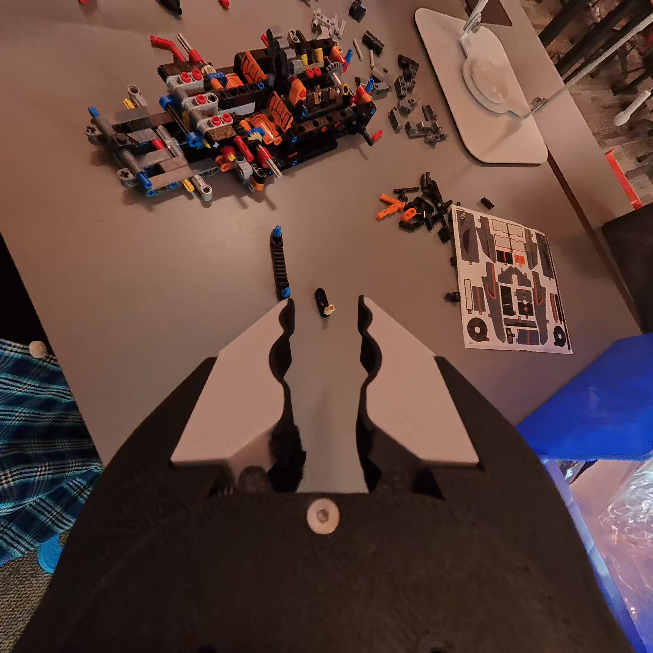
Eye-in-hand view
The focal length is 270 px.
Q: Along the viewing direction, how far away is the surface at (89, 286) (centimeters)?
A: It's about 16.4 centimeters away.
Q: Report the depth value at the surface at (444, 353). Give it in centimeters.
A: Estimated at 24.9 centimeters.
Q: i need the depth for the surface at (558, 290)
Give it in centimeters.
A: It's 32.8 centimeters away.
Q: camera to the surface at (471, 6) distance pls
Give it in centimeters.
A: Estimated at 41.3 centimeters.
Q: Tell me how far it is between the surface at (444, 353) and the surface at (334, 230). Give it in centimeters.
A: My estimate is 14.7 centimeters.
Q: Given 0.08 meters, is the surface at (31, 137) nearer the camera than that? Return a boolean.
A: false
